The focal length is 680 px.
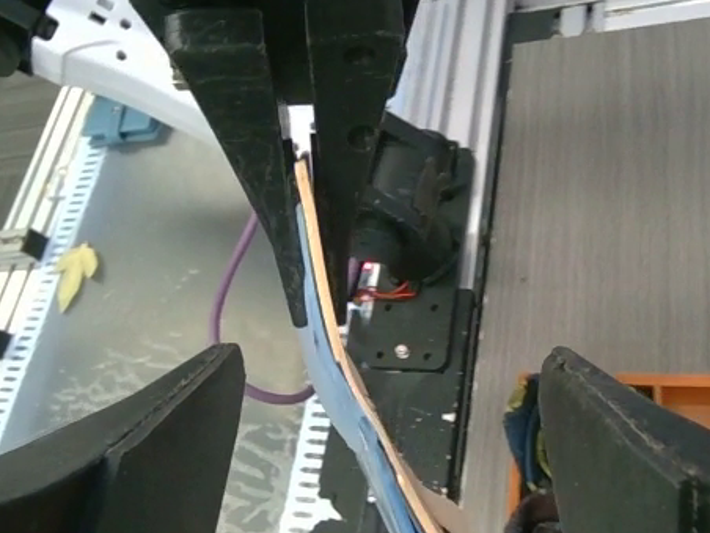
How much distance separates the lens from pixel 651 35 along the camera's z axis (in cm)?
56.4

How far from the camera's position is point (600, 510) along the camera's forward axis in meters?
0.10

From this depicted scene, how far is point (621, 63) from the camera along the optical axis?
564 millimetres

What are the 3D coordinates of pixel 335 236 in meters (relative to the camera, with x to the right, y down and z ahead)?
(-0.006, -0.009, 0.215)

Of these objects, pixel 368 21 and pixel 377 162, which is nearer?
pixel 368 21

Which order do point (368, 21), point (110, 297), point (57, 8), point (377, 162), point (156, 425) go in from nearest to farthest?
point (156, 425) < point (368, 21) < point (57, 8) < point (377, 162) < point (110, 297)

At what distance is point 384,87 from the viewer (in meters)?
0.17

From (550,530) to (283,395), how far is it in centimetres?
25.1

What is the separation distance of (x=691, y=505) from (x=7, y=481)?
0.07 metres

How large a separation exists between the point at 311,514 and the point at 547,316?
230mm

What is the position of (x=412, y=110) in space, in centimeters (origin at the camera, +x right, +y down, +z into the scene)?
(5.5, -14.6, 63.7)

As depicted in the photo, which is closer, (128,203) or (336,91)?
(336,91)

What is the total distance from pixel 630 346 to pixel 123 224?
20.96 inches

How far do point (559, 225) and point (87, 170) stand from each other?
0.56 meters

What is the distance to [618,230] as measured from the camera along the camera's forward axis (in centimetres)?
50.2

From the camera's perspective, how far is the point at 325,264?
217 mm

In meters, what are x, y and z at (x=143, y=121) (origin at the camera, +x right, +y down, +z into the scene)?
(-0.233, -0.160, 0.773)

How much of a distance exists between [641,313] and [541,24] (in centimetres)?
31.5

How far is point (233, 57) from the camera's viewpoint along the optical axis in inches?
6.19

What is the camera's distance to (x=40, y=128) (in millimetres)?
2435

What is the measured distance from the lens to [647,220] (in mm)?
495

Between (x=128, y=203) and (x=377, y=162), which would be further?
(x=128, y=203)

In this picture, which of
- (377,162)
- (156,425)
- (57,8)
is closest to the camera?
(156,425)
